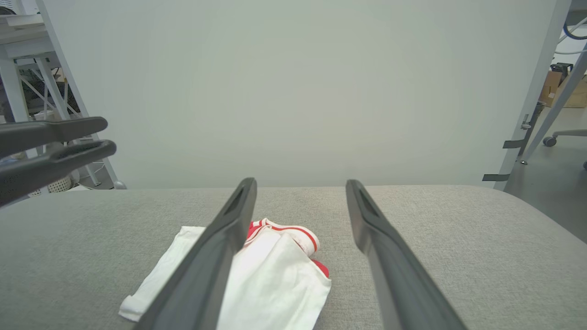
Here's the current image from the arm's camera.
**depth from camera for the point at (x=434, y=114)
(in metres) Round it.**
around 0.48 metres

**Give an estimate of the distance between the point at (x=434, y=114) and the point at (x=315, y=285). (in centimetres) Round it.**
around 47 centimetres

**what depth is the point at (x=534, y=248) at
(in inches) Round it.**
around 10 inches

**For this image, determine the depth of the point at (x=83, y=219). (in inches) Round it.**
around 14 inches

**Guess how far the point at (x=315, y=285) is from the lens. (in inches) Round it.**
around 7 inches

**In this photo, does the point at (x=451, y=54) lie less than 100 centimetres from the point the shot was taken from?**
yes

